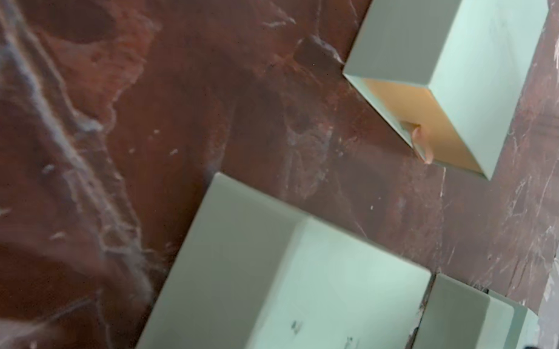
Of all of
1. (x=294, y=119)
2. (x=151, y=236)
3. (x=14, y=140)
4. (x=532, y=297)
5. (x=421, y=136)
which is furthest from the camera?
(x=532, y=297)

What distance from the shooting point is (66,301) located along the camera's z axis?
0.100m

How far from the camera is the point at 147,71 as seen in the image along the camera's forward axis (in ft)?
0.320

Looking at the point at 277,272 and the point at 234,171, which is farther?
the point at 234,171

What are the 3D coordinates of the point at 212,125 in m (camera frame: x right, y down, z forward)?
(-0.017, -0.013, 0.113)

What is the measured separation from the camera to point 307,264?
97mm

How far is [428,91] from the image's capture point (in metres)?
0.123

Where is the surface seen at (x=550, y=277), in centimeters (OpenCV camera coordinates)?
(50.6, 17.8, 72.1)

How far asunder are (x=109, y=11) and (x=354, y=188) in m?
0.114

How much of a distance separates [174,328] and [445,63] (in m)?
0.105

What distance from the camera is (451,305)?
0.860ft

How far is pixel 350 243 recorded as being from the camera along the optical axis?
108 millimetres

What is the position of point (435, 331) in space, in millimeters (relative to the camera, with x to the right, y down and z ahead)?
(103, 95, 265)

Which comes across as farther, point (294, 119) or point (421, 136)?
point (421, 136)

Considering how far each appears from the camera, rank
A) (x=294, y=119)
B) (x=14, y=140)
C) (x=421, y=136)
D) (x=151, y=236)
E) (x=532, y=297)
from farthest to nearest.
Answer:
(x=532, y=297), (x=421, y=136), (x=294, y=119), (x=151, y=236), (x=14, y=140)

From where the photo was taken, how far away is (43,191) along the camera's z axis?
9.0 cm

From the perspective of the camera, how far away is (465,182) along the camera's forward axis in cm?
27.2

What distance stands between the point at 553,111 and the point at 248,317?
453 mm

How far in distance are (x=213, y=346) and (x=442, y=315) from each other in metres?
0.213

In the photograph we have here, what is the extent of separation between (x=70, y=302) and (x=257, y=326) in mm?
43

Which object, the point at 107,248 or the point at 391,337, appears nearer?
the point at 107,248

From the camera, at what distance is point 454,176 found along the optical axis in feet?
0.835

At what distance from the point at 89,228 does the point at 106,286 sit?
0.60 inches
